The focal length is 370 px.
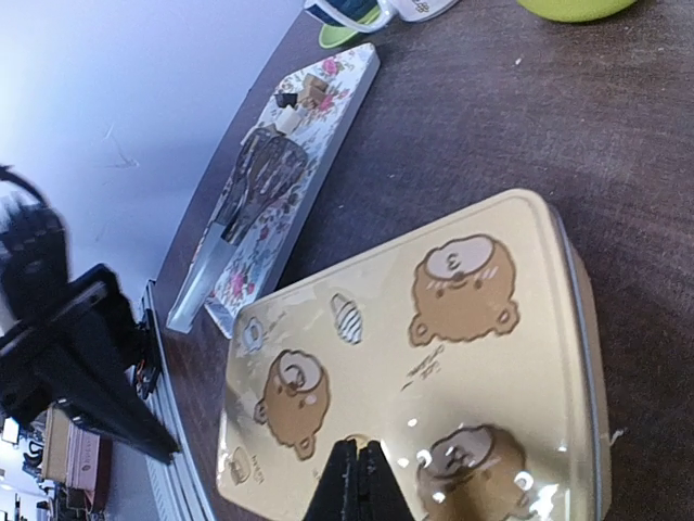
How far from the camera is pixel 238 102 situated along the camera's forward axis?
689mm

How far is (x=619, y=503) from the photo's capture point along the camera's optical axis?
8.4 centimetres

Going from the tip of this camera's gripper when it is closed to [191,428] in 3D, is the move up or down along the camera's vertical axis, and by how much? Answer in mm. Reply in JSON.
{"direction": "down", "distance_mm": 125}

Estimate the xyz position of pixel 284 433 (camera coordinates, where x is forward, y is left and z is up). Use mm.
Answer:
(150, 30, -78)

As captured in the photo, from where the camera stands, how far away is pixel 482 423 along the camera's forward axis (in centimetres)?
9.0

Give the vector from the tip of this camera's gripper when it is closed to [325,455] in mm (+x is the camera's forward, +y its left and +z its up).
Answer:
(36, 12, -21)

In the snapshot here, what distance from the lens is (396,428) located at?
0.363 feet

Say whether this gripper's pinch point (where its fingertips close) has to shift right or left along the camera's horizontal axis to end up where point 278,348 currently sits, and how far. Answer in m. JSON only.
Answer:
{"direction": "left", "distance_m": 0.038}

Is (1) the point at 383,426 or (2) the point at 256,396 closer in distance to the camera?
(1) the point at 383,426

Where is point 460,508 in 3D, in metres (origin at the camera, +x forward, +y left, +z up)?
(0.084, -0.030, -0.070)

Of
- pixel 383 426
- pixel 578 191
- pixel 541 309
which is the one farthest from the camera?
pixel 578 191

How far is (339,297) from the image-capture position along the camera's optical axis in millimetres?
151

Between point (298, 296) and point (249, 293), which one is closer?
point (298, 296)

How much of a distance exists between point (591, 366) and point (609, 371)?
4.5 cm

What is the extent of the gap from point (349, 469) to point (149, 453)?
12.8cm

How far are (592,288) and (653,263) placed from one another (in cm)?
2.7

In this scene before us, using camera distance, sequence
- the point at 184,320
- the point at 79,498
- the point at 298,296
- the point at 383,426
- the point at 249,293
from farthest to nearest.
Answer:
1. the point at 79,498
2. the point at 184,320
3. the point at 249,293
4. the point at 298,296
5. the point at 383,426

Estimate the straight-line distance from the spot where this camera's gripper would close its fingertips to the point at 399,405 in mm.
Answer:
26

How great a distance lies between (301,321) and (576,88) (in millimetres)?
184

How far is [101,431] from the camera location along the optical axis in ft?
0.499

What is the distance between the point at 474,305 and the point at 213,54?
0.748 meters

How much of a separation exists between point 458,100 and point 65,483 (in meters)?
1.004

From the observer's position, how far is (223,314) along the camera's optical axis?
1.104 ft

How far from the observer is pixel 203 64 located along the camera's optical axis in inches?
24.72

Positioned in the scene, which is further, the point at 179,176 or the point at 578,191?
the point at 179,176

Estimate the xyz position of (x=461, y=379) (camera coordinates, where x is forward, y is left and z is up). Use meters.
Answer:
(0.100, -0.032, -0.035)

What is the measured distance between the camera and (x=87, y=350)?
0.141 meters
